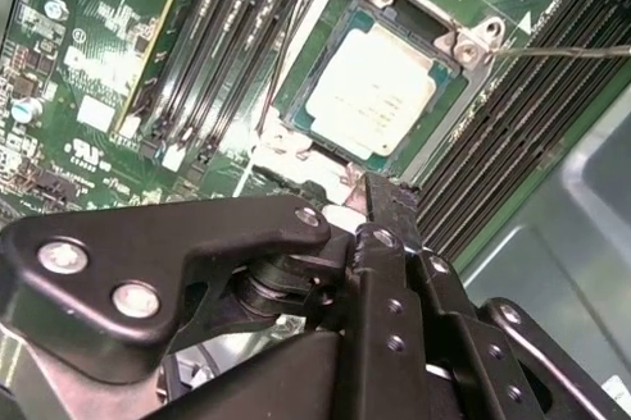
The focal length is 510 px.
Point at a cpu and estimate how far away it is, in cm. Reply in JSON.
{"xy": [371, 88], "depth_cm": 20.4}
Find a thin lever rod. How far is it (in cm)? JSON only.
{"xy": [570, 51], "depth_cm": 19.7}
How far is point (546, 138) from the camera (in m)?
0.223
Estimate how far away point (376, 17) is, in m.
0.194
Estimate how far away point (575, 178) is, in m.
0.222
